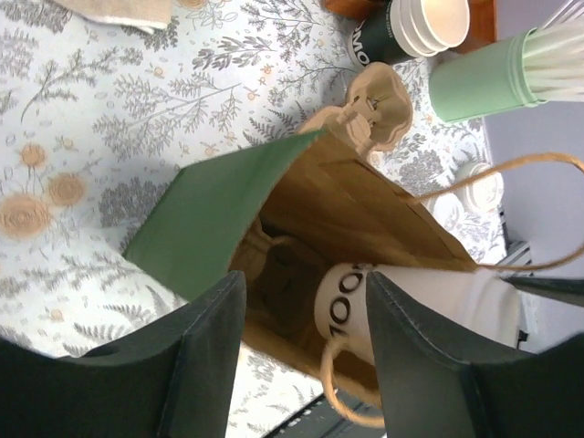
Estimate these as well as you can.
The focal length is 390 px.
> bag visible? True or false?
True.
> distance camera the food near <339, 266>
No food in this image.
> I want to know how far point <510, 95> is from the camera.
21.5 in.
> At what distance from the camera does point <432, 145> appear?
25.6 in.
